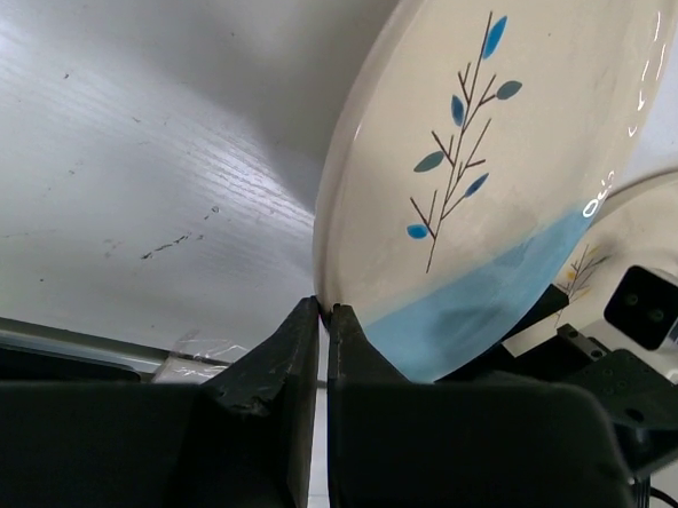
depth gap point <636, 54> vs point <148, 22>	6.1 centimetres
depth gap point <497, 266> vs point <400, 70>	6.8 centimetres
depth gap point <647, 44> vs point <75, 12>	6.7 centimetres
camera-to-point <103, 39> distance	13.8 centimetres
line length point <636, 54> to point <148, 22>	20.3 centimetres
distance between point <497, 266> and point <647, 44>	11.9 centimetres
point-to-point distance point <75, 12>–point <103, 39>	1.0 centimetres
